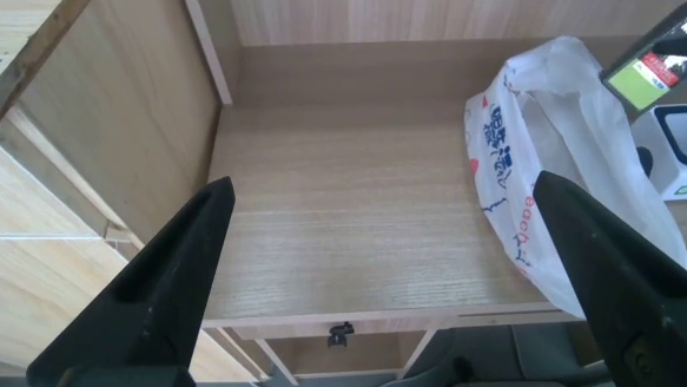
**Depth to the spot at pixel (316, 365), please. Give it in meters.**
Its depth is about 0.948 metres.

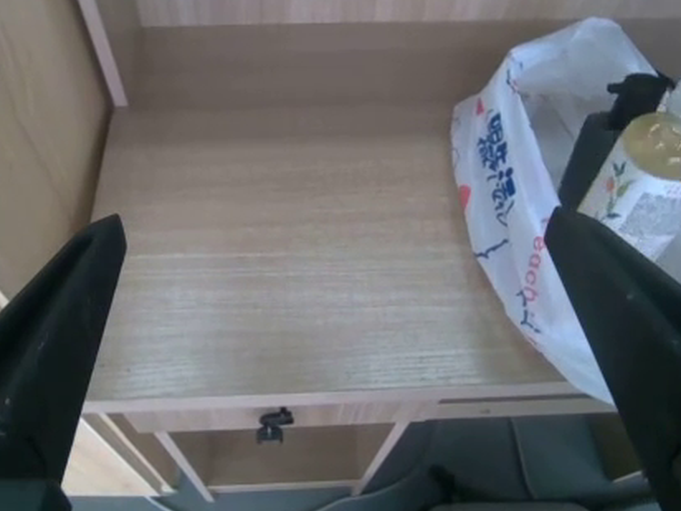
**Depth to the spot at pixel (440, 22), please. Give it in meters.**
Its depth is about 0.707 metres.

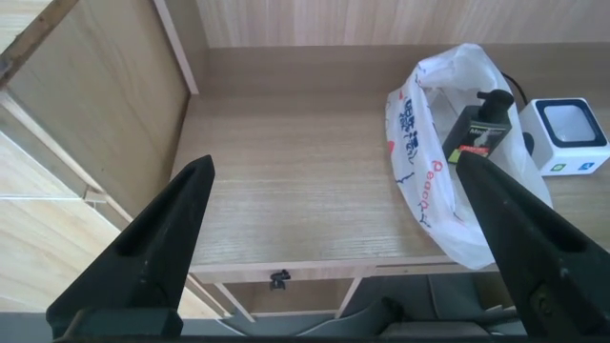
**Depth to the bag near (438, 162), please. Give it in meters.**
Its depth is about 0.393 metres.

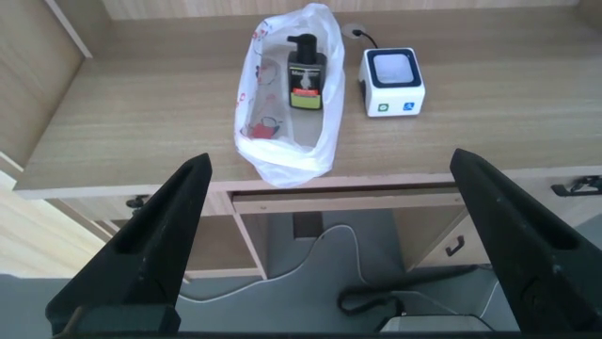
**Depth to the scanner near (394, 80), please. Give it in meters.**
Its depth is about 0.534 metres.

